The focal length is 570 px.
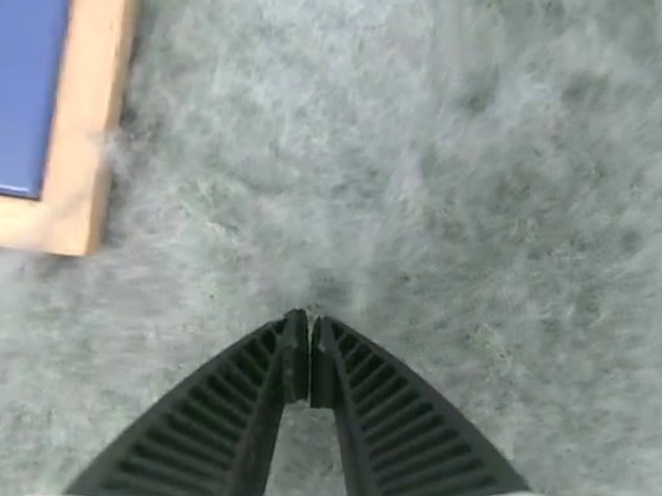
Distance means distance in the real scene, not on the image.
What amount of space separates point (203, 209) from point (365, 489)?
0.232 ft

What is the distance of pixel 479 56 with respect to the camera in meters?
0.132

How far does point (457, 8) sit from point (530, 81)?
0.024 meters

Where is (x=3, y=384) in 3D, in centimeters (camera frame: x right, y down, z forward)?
(-7.0, 2.9, 12.6)

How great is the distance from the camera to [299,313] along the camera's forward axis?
0.427 ft

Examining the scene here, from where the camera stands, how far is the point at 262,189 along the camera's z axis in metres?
0.129

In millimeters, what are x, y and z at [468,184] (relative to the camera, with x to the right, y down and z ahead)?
(32, -15, 133)

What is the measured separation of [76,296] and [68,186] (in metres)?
0.024

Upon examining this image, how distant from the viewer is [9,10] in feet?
0.401

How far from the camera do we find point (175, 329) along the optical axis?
0.128 m

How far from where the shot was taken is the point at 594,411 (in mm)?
137

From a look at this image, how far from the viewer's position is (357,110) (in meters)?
0.130

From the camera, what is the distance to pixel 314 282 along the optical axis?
130mm

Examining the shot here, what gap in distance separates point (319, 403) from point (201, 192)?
0.172ft

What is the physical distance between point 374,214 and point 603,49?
0.068 m

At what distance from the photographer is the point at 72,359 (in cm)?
12.7

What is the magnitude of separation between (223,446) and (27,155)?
3.03 inches

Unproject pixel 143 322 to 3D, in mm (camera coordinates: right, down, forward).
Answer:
(-41, 16, 128)
